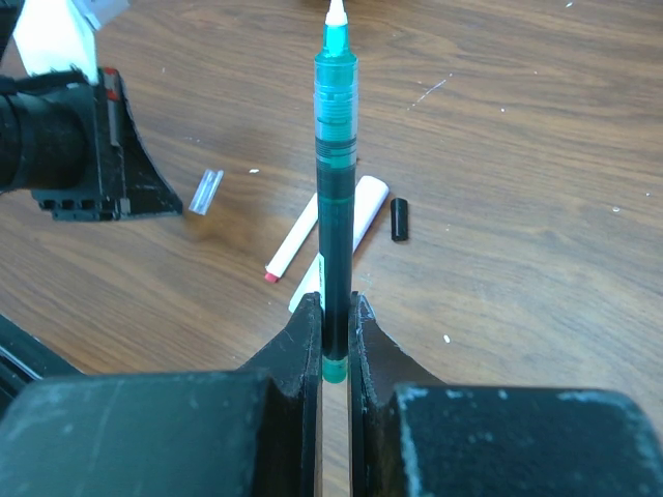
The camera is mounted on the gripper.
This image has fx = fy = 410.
(1) What depth would a depth sensor at the camera report for the small black cap near <398, 220>?
Solution: about 0.299 meters
(2) how far away is the dark teal pen near <333, 156> from the camera in this shot
Solution: about 0.094 meters
(3) Give the depth of pixel <599, 374> relative to the camera.
Solution: about 0.247 meters
(4) Are the camera and pixel <634, 267> separated by more than 0.5 meters? Write 1 for yes and 0 for no.
Solution: 0
(5) Is pixel <107, 215> more remote from the camera than pixel <156, 201>? Write 1 for yes and 0 for no.
Solution: 0
(6) What is the depth value of pixel <502, 95>?
Solution: about 0.306 meters
(7) From this vantage point, how far off is pixel <415, 355>?
Solution: about 0.282 meters
(8) Roughly how far is the small black cap near <398, 220> from the dark teal pen near <333, 156> in the actual scene?
Solution: about 0.210 meters
